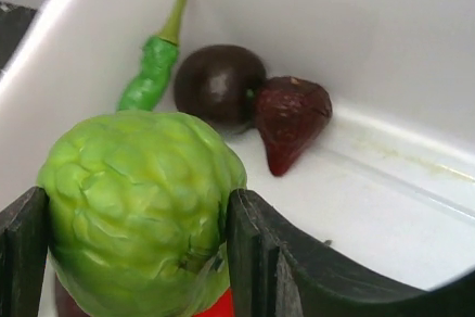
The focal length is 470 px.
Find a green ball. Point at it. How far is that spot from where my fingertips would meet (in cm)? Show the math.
Where the fingertips would meet: at (142, 198), depth ≈ 14.9 cm
Green ball: at (140, 174), depth ≈ 12.7 cm
Ahead = object depth - fingertip depth = 12.7 - 14.9 = -2.2 cm
Right of the fingertips ≈ 0.1 cm
Down from the fingertips ≈ -0.9 cm
Total distance = √(ahead² + right² + down²) = √((-2.2)² + 0.1² + (-0.9)²) = 2.4 cm
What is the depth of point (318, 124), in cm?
29.1
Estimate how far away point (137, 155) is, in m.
0.131
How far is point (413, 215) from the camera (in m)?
0.273
